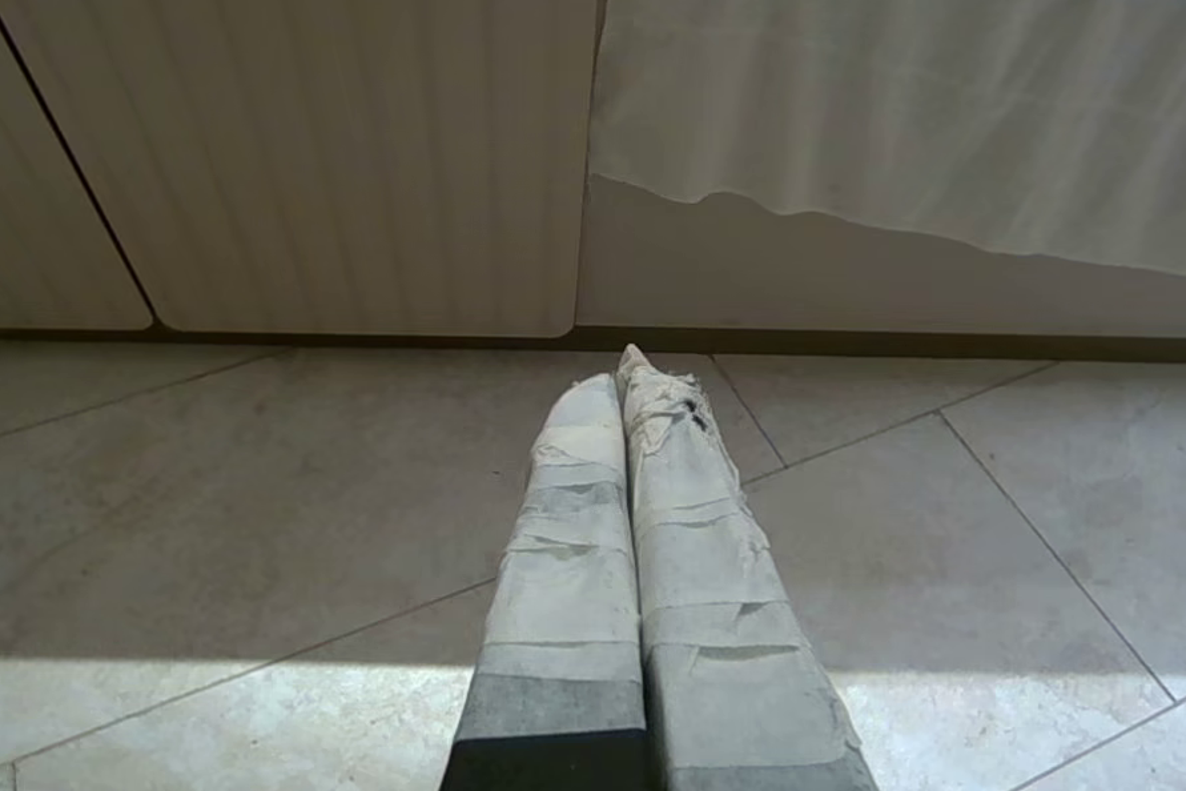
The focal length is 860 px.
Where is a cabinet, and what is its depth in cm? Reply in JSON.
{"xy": [337, 147], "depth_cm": 69.1}
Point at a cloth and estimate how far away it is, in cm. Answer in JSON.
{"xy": [973, 107], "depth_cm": 66.7}
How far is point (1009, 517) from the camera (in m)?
0.85
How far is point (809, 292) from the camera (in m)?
0.86
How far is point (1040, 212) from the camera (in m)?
0.74
